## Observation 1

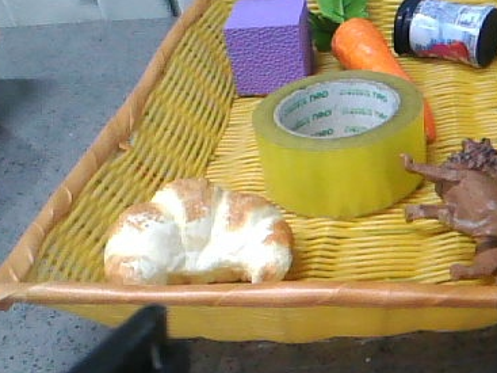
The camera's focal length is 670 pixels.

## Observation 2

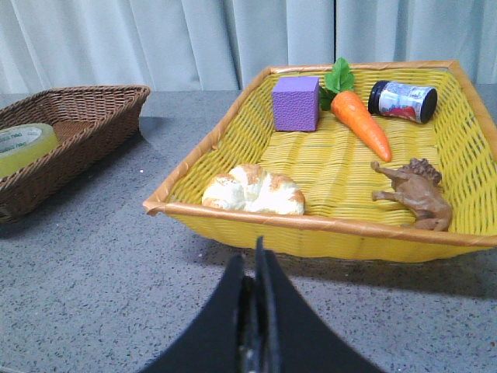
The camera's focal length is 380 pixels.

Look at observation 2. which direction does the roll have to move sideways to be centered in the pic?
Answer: right
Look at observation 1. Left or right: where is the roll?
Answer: right
